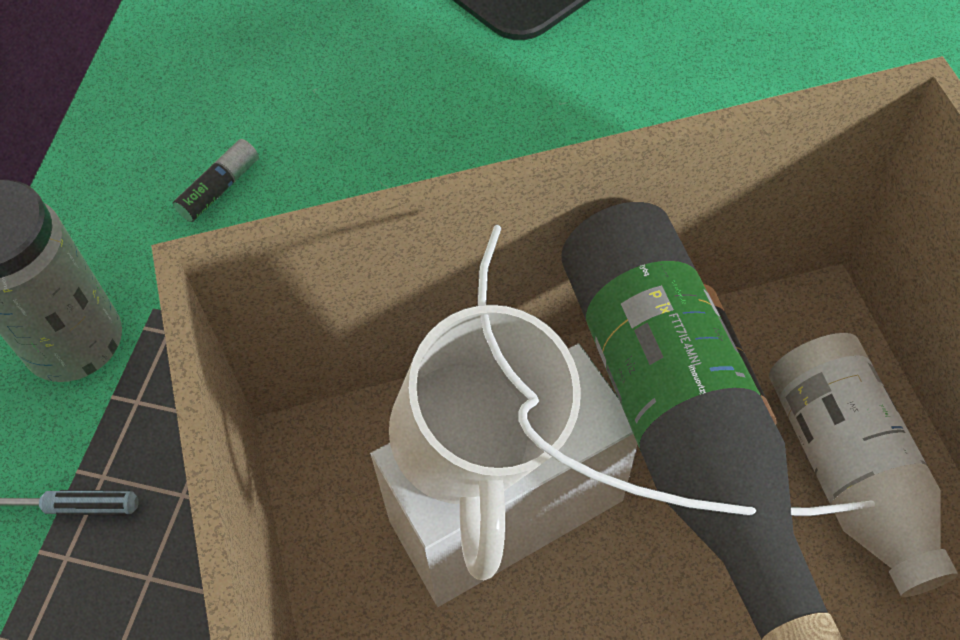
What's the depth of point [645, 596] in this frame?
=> 56.2 cm.
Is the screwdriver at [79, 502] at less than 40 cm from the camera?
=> No.
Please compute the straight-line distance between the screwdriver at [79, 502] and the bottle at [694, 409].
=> 34.8 cm.
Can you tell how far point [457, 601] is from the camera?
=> 56.3 cm.
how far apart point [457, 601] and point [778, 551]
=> 19.8 cm.
